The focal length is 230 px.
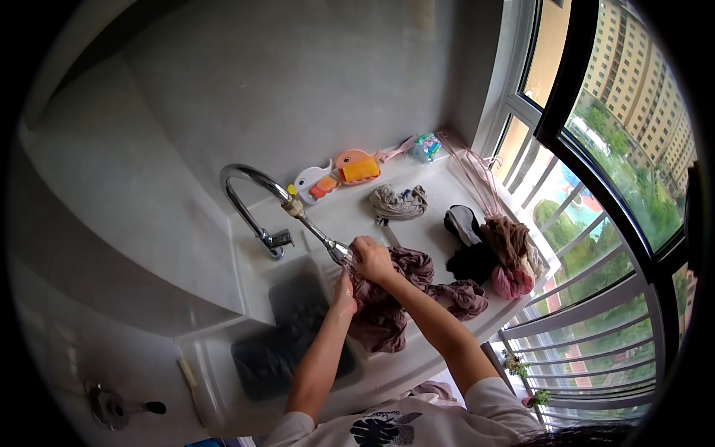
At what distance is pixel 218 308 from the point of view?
0.625 meters

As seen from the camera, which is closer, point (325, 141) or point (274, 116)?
point (274, 116)

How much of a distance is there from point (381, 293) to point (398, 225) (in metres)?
0.237

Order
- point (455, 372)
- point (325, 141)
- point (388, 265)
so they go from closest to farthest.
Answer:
point (455, 372) < point (388, 265) < point (325, 141)

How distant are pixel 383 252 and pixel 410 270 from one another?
0.133 meters

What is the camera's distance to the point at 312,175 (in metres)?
0.681

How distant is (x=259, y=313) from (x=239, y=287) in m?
0.096

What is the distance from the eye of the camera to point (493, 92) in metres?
0.562

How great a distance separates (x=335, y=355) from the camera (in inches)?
16.94

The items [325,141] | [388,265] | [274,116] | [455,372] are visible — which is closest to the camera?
[455,372]

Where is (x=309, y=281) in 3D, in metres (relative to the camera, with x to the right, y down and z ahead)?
(-0.134, 0.189, 0.685)

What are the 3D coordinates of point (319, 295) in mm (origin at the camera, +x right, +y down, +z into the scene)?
(-102, 231, 678)

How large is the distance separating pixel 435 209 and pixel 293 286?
0.505m

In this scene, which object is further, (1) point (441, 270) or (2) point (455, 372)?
(1) point (441, 270)

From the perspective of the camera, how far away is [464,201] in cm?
69.5

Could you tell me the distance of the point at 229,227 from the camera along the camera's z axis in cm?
66.1

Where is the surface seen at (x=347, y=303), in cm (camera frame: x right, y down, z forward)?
(-1.2, 19.3, 50.5)

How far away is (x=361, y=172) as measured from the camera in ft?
2.275

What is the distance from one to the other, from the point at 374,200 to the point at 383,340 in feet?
1.301

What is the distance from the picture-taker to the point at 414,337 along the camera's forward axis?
50.9 cm

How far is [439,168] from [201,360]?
1050mm

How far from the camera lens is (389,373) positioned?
451 mm

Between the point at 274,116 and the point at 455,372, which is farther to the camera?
the point at 274,116
